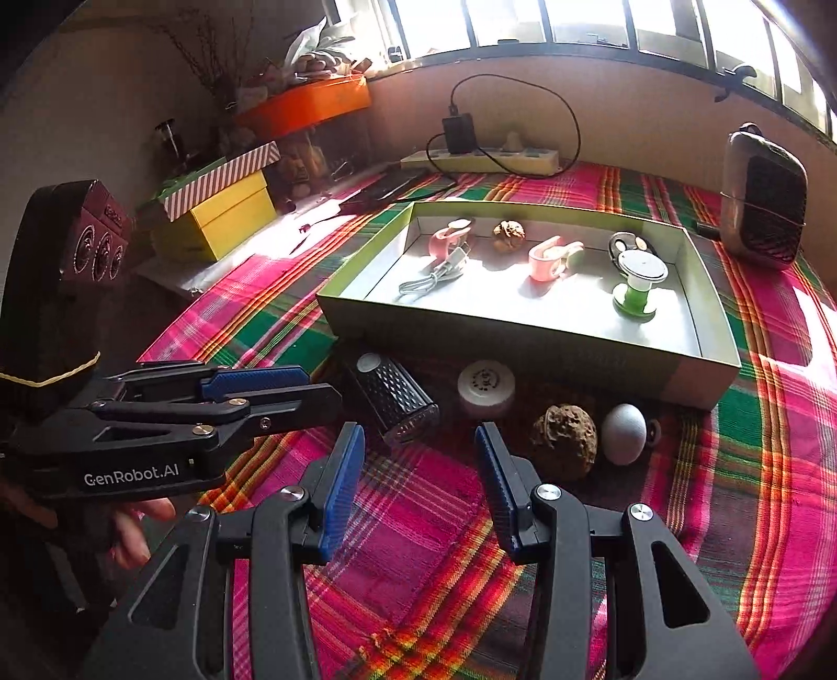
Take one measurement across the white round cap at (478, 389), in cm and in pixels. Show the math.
Physical size: about 2.6 cm
Edge pixels: (457, 389), (515, 389)
Size in the image = 515 - 457 = 58 px
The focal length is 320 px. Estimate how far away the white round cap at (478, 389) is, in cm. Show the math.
Depth = focal length * physical size / size in the image = 320 * 2.6 / 58 = 14.3 cm
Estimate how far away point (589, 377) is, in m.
0.139
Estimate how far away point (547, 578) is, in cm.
4.8
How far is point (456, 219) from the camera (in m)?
0.268
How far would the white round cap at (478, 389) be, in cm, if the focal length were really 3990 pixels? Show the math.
Depth = focal length * physical size / size in the image = 3990 * 2.6 / 58 = 178.9 cm
